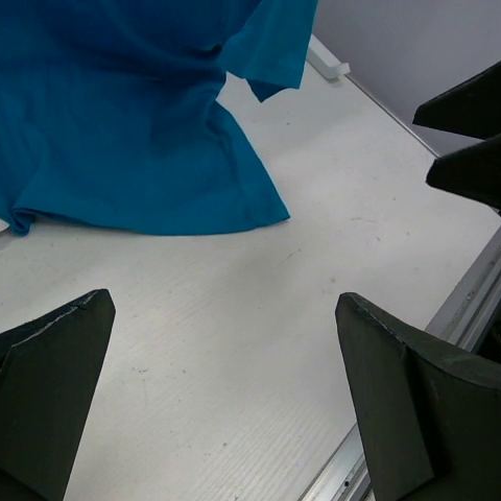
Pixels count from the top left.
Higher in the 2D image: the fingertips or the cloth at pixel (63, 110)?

The cloth at pixel (63, 110).

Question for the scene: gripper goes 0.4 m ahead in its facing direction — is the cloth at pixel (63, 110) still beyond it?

No.

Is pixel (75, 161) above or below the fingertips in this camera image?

Above.

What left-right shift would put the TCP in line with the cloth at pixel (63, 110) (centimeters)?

18.1 cm left.

